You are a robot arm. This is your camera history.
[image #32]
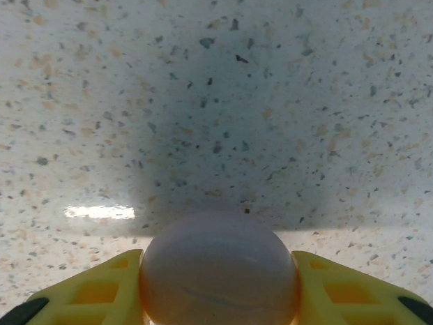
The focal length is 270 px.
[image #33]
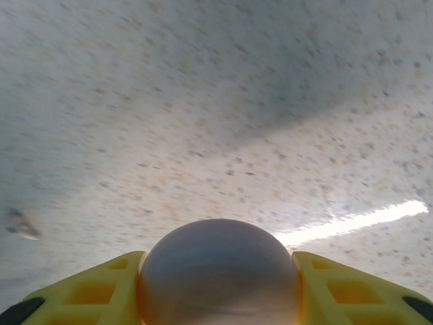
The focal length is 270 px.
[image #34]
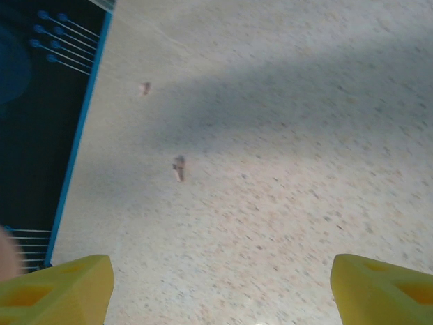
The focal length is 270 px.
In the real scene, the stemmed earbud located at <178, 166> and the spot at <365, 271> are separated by 31.1 centimeters, point to point.
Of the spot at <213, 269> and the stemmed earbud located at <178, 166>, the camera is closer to the spot at <213, 269>.
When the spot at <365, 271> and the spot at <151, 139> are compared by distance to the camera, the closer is the spot at <365, 271>.
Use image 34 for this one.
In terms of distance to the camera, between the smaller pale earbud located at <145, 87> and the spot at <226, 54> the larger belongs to the smaller pale earbud located at <145, 87>.
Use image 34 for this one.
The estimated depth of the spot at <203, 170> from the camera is 33.5 centimeters.
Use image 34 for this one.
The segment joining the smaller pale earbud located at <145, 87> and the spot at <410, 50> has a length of 39.6 centimeters.
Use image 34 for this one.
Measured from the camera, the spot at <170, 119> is 41.2 centimeters away.
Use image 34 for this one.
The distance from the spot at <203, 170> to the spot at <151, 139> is 14.0 centimeters.
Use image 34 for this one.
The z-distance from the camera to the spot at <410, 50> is 20.5 centimeters.
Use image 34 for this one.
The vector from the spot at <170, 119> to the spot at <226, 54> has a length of 12.6 centimeters.
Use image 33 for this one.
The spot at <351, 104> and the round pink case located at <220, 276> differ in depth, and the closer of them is the round pink case located at <220, 276>.
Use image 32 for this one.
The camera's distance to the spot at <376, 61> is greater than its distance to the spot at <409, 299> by 2.6 centimeters.
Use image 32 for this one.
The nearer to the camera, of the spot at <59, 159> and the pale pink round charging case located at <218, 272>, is the pale pink round charging case located at <218, 272>.
